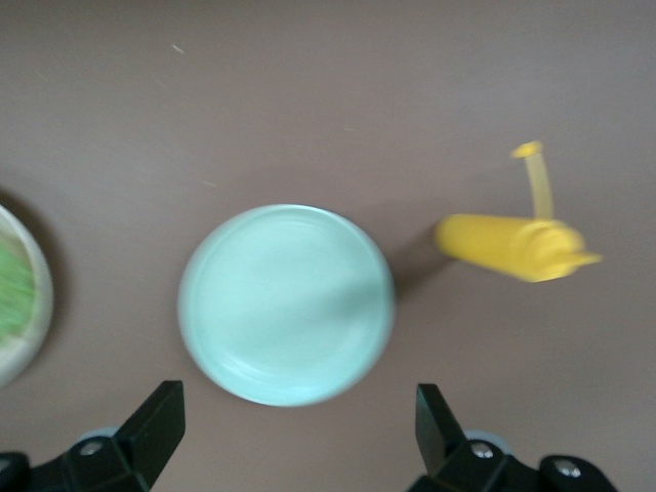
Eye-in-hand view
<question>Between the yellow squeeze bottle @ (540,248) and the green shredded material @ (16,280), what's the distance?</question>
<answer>around 42.4 cm</answer>
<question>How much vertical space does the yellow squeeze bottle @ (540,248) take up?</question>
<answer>around 15.5 cm</answer>
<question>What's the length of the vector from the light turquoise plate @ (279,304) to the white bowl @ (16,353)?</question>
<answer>around 23.2 cm</answer>
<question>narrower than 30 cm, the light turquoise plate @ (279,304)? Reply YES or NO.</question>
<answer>YES</answer>
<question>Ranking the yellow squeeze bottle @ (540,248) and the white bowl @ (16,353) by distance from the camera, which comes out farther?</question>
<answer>the white bowl</answer>
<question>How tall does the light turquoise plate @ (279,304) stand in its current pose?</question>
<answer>around 2.4 cm</answer>
